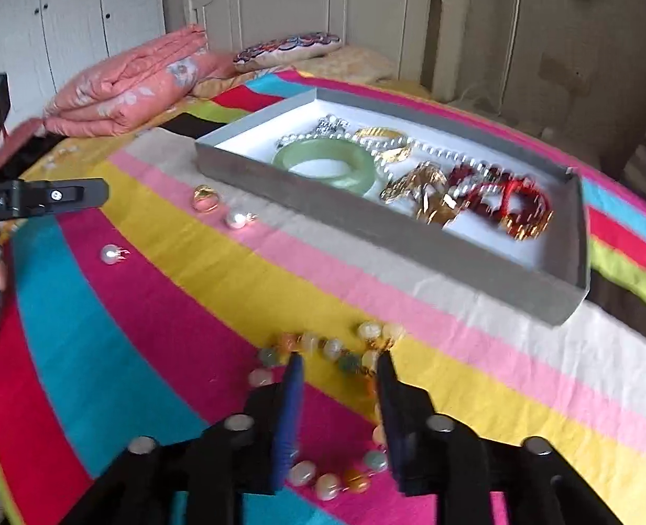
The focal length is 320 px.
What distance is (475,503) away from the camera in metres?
0.044

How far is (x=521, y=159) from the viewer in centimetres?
24.4

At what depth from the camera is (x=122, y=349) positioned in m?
0.144

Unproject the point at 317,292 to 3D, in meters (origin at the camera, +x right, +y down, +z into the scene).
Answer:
(-0.003, 0.015, 0.168)

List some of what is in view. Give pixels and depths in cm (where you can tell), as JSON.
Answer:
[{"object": "grey tray", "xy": [391, 221], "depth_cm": 17.0}, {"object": "beaded bracelet", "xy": [339, 352]}]

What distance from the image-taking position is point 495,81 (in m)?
0.779

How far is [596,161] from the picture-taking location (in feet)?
2.161

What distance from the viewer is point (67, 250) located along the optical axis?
0.205m

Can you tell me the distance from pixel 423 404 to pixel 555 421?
9.1 cm

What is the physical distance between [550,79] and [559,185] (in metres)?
0.824

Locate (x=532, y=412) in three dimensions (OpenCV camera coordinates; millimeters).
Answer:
(96, 67, 114)

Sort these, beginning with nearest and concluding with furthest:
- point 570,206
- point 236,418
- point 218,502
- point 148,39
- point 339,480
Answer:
point 218,502 < point 236,418 < point 339,480 < point 570,206 < point 148,39

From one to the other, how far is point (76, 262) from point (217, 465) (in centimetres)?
21.7

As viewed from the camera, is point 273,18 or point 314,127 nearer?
point 314,127

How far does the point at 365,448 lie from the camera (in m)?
0.111

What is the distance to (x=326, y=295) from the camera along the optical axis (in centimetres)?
16.6

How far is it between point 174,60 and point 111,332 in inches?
45.38

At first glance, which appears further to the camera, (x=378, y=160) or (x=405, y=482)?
(x=378, y=160)
